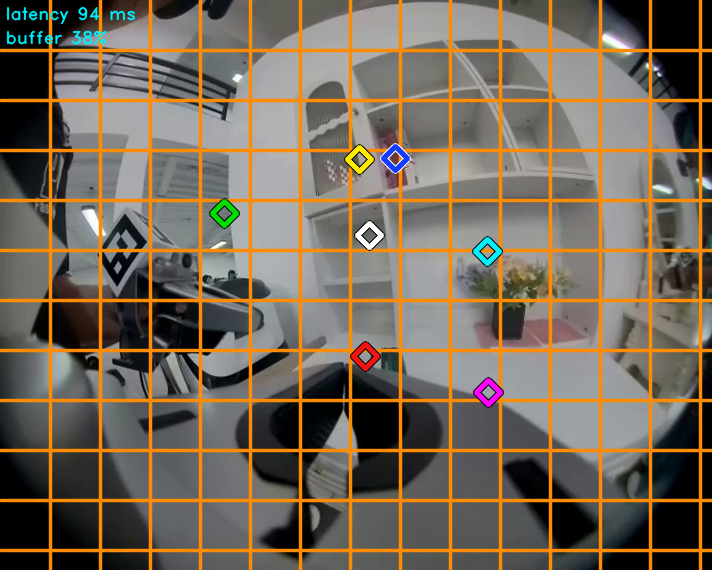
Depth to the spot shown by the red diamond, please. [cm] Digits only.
53.9
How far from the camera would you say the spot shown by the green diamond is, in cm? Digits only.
293.8
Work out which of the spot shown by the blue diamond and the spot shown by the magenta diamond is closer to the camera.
spot shown by the magenta diamond
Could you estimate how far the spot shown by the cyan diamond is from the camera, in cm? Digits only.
54.6
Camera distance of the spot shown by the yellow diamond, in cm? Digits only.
46.1
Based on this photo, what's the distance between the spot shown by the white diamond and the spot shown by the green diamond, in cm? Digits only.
373.9
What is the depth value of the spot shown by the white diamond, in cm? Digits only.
76.1
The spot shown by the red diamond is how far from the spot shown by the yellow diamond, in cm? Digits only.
64.4
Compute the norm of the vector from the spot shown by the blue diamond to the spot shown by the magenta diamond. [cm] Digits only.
72.8
